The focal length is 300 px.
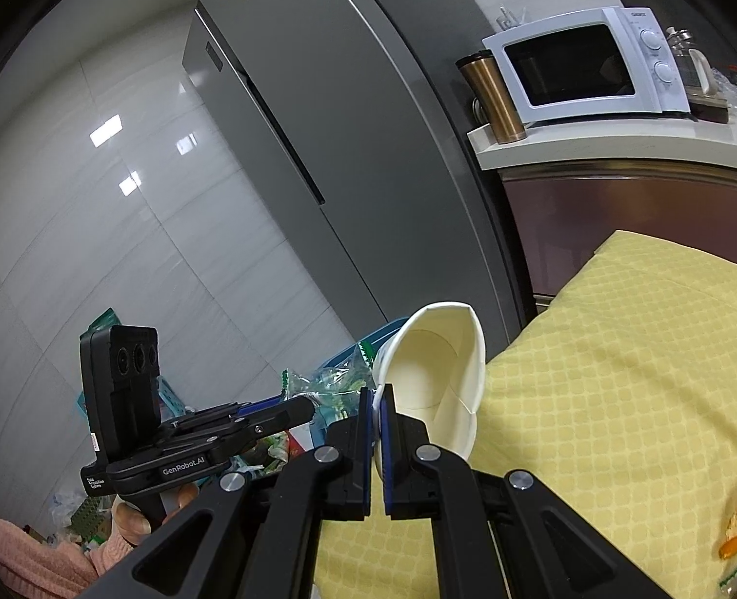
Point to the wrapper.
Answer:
(331, 383)

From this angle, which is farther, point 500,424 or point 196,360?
point 196,360

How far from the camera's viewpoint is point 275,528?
0.153 feet

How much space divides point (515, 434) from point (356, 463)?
0.458ft

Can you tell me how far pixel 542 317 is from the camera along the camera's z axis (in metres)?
0.230

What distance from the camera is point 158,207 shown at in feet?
3.129

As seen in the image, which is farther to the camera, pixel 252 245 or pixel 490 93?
pixel 252 245

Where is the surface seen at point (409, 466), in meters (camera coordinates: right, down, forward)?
(0.011, 0.046, 0.073)

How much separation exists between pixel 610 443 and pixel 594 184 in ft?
1.545

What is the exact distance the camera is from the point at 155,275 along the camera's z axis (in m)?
0.980

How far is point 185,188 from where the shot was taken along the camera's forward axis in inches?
39.43

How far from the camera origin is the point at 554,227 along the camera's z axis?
1.684 feet

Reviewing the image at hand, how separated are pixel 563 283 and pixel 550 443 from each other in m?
0.556

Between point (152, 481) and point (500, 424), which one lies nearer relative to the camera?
point (152, 481)

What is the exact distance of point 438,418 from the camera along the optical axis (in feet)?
0.479

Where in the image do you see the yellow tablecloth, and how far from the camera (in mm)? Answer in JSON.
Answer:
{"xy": [614, 356], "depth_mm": 159}

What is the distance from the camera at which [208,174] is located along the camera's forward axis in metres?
1.040

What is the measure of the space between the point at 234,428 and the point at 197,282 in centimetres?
113.0

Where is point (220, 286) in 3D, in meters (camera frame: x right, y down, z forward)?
(-0.614, -0.064, 1.139)
